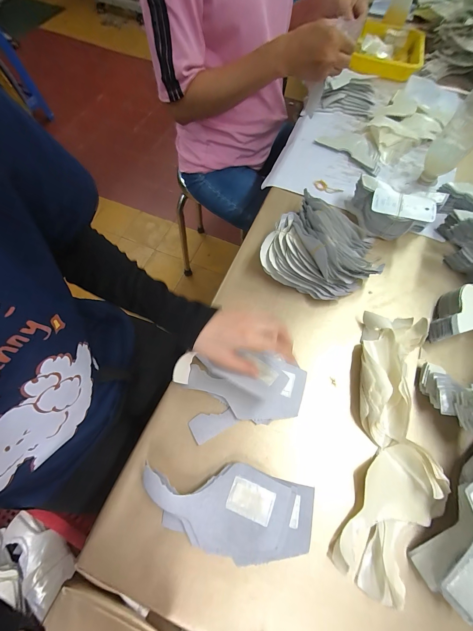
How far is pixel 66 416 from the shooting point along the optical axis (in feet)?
0.970

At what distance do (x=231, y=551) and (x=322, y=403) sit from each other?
215mm

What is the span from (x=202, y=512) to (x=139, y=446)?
115 mm

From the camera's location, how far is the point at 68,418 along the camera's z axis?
30.0 cm

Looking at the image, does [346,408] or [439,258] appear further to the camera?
[439,258]

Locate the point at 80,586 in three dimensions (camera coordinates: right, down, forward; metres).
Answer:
(-0.175, 0.304, 0.299)

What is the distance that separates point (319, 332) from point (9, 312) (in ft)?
1.265

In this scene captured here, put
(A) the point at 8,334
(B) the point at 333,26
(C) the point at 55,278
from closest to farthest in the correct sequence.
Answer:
(A) the point at 8,334, (C) the point at 55,278, (B) the point at 333,26

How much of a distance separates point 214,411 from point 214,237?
1097mm

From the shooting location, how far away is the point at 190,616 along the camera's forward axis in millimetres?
296

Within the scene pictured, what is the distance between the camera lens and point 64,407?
0.941 ft

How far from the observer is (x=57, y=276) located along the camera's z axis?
0.246m

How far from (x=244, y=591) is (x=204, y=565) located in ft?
0.168

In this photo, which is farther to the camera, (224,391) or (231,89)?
(231,89)

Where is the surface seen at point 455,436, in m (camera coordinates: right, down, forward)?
(0.306, 0.169, 0.374)

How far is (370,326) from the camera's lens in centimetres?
42.7

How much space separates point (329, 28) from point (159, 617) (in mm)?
865

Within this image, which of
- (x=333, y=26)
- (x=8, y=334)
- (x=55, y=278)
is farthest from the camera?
(x=333, y=26)

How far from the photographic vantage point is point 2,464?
25.3 cm

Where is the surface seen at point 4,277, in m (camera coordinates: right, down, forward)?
(-0.168, -0.027, 0.194)

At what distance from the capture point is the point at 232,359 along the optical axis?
0.328 m

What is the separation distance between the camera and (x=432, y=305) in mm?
450

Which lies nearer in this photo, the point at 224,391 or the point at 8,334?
the point at 8,334
